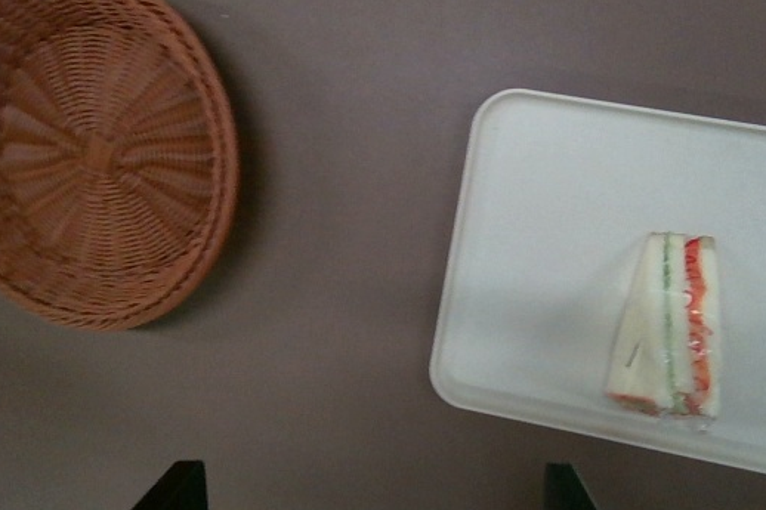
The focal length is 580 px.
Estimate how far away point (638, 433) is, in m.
0.474
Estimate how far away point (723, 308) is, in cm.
44.6
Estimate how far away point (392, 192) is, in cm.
47.6
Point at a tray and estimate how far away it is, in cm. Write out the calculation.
Location: (567, 204)
Endpoints: (656, 449), (705, 119)
Span in pixels = √((705 − 656)² + (449 − 119)²) = 334 px
True span ≈ 26.5 cm
Distance from the camera = focal length × true span / span in pixels = 580 × 26.5 / 334 = 46.0 cm
